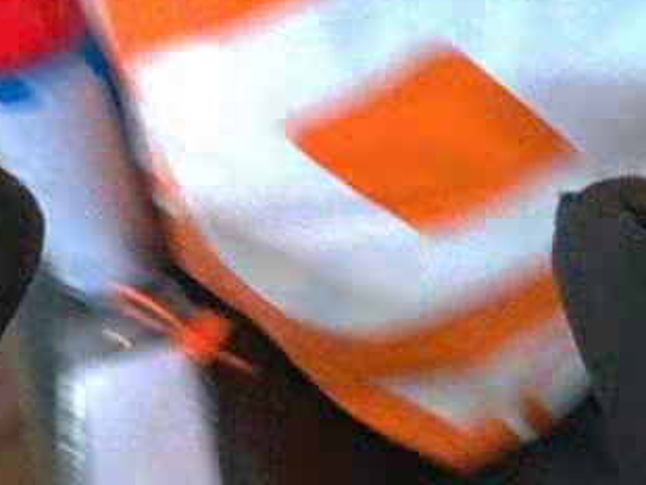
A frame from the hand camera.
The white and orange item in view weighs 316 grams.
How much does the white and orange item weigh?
The white and orange item weighs 316 grams.
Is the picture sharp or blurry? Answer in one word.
Blurry
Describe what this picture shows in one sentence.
A blurry close-up shows a white and orange item between two dark gripper fingers, with some red, blue and pale objects to the left.
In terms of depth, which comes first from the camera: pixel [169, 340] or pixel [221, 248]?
pixel [221, 248]
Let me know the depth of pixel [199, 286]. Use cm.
39.4
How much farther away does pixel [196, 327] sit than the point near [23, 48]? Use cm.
9.5
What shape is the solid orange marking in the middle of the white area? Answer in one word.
Diamond
